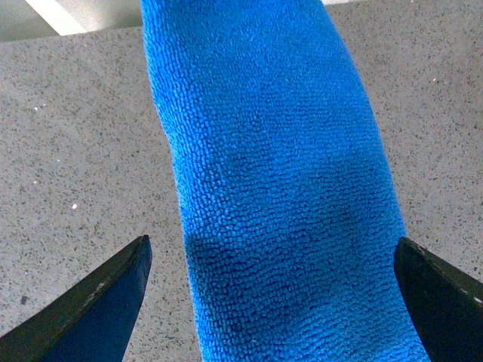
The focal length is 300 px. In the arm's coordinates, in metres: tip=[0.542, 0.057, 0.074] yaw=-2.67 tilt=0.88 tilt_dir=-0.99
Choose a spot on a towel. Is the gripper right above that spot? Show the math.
Towel: pixel (292, 222)
Going straight down, the gripper lands at: (267, 249)
Offset right in the picture ≈ 0.009 m
Offset up in the picture ≈ 0.010 m
Picture right, in the arm's axes = (cos(yaw), sin(yaw)) = (cos(-2.67), sin(-2.67)) = (-0.891, -0.454)
Picture up, in the arm's axes = (-sin(yaw), cos(yaw)) = (0.454, -0.891)
Move = offset right × picture right + offset up × picture up = 0.009 × (-0.891, -0.454) + 0.010 × (0.454, -0.891) = (-0.003, -0.013) m
Target = tip + move = (0.542, 0.057) + (-0.003, -0.013) = (0.539, 0.044) m
Length of the move = √((-0.003)² + (-0.013)²) = 0.013 m
Lined up (within 0.02 m)? 0.013 < 0.02, so yes
